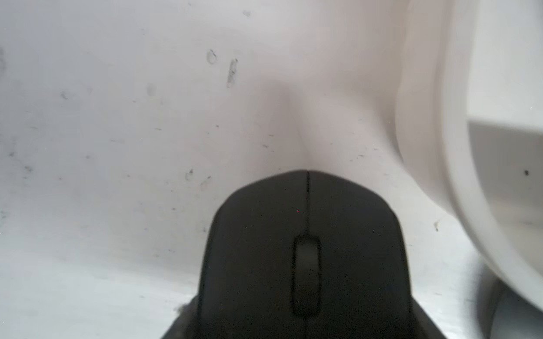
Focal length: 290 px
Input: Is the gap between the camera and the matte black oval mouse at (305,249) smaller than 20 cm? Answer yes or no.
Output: Yes
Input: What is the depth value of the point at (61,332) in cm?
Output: 14.2 cm
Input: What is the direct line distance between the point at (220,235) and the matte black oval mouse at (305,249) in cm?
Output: 2.3 cm
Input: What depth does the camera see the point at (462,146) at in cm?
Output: 5.8 cm
